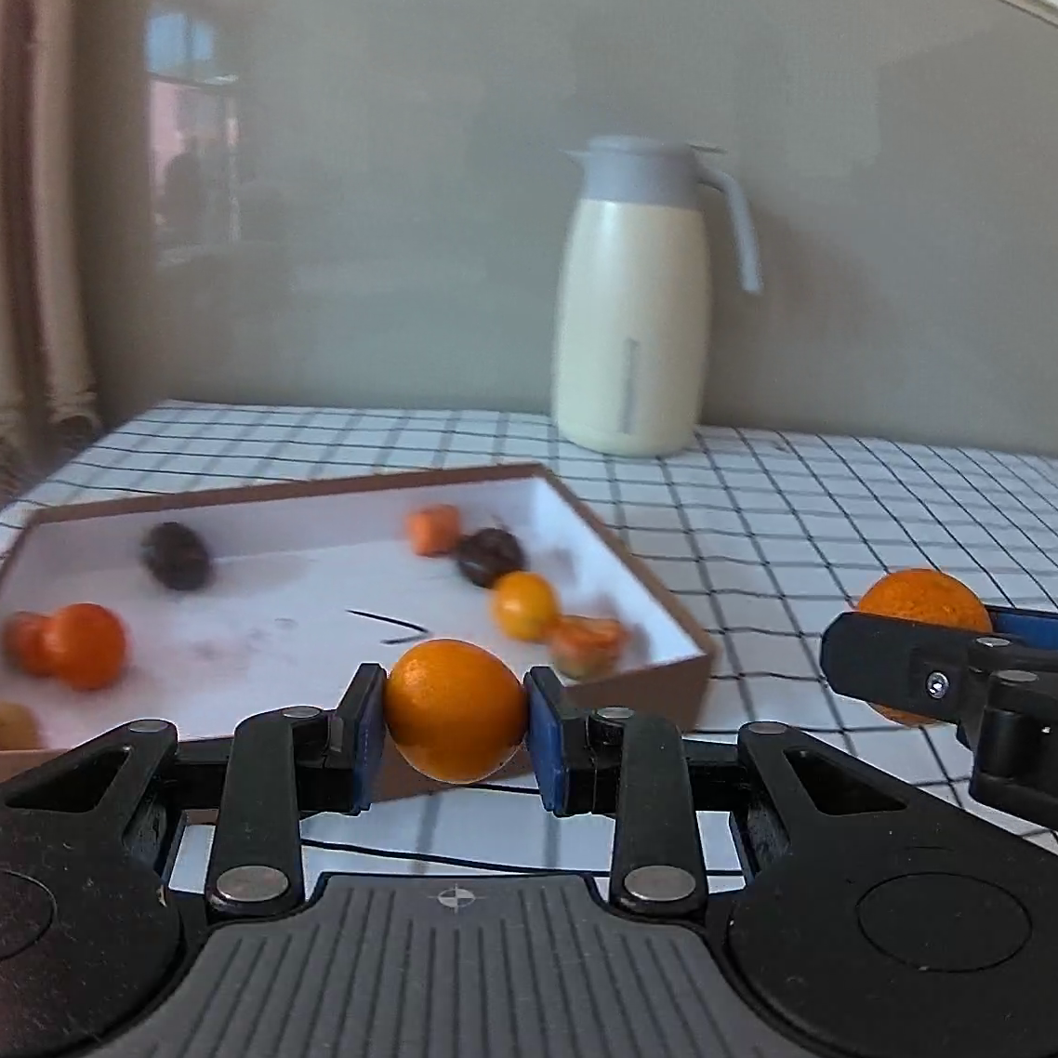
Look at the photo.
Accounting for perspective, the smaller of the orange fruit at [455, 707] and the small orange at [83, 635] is the orange fruit.
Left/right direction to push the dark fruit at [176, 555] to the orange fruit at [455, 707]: right.
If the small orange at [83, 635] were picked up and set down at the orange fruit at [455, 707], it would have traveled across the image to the right.
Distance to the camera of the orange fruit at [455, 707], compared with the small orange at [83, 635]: closer.
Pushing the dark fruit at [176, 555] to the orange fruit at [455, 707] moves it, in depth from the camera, closer
